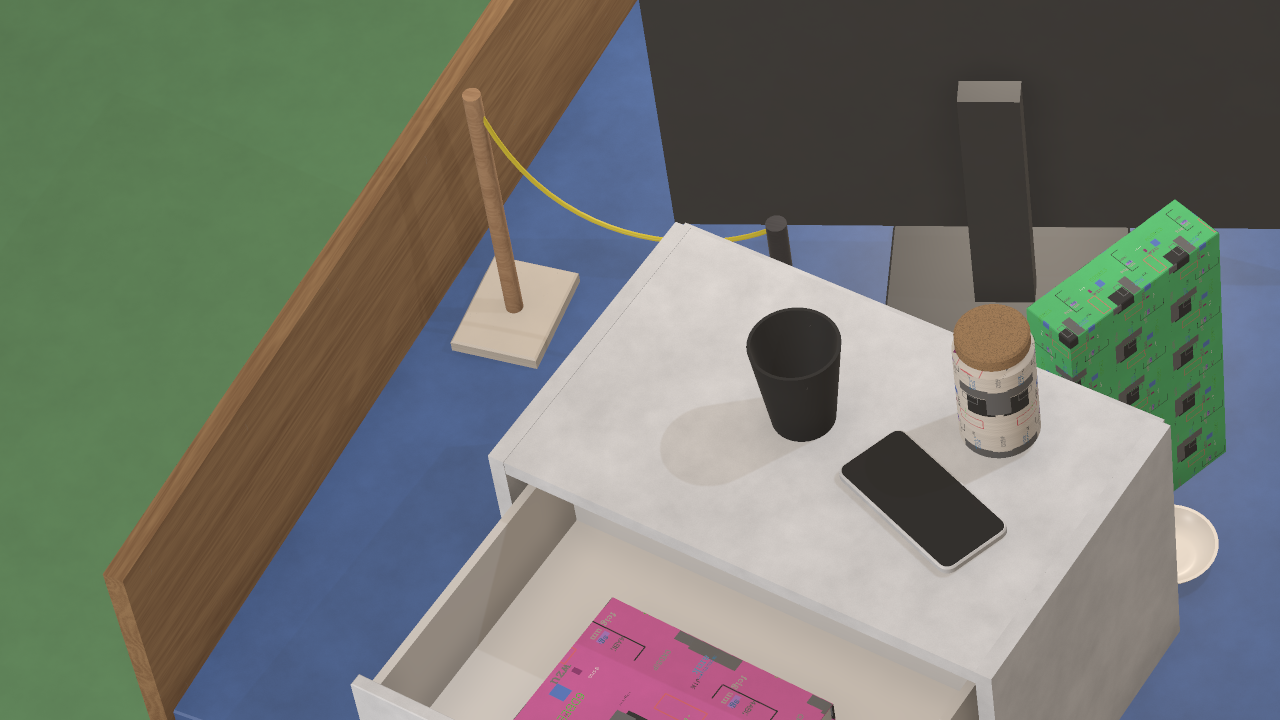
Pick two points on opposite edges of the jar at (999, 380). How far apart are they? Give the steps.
True span ≈ 6.5 cm
Endpoints: (955, 384), (1036, 377)
Span in the image = √((1036 − 955)² + (384 − 377)²) = 81 px
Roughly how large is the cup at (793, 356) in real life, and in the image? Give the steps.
True span ≈ 11.1 cm
Endpoints: (793, 307), (793, 440)
Span in the image = 440 − 307 = 133 px
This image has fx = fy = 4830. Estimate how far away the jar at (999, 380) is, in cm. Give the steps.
Depth = focal length × true span / span in the image = 4830 × 6.5 / 81 = 387.6 cm
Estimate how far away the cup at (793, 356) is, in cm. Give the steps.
Depth = focal length × true span / span in the image = 4830 × 11.1 / 133 = 403.1 cm
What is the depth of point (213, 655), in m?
4.272
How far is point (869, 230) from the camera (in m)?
4.505
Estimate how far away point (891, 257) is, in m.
4.468
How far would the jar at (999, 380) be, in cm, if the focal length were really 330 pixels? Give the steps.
Depth = focal length × true span / span in the image = 330 × 6.5 / 81 = 26.5 cm
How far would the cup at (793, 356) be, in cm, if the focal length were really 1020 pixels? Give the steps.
Depth = focal length × true span / span in the image = 1020 × 11.1 / 133 = 85.1 cm
